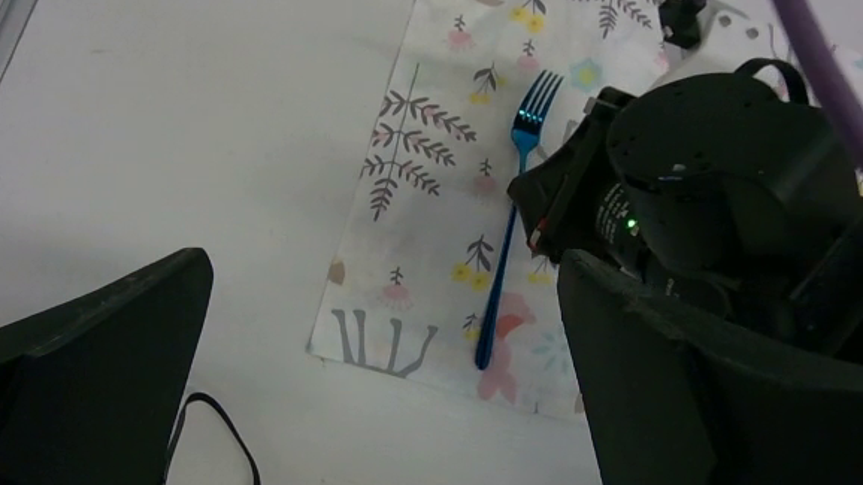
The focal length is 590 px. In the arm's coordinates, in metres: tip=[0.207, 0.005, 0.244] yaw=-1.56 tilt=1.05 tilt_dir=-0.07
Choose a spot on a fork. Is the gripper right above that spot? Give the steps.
Fork: pixel (527, 124)
Going straight down, the gripper lands at: (347, 278)
Offset right in the picture ≈ 0.128 m
Offset up in the picture ≈ 0.111 m
Picture right, in the arm's axes = (cos(yaw), sin(yaw)) = (cos(-1.56), sin(-1.56)) = (0.011, -1.000)
Picture up, in the arm's axes = (-sin(yaw), cos(yaw)) = (1.000, 0.011)
Move = offset right × picture right + offset up × picture up = 0.128 × (0.011, -1.000) + 0.111 × (1.000, 0.011) = (0.112, -0.127) m
Target = tip + move = (0.207, 0.005) + (0.112, -0.127) = (0.319, -0.122) m
Length of the move = √(0.112² + (-0.127)²) = 0.169 m
Lined up (within 0.02 m)? 0.169 ≥ 0.02, so no
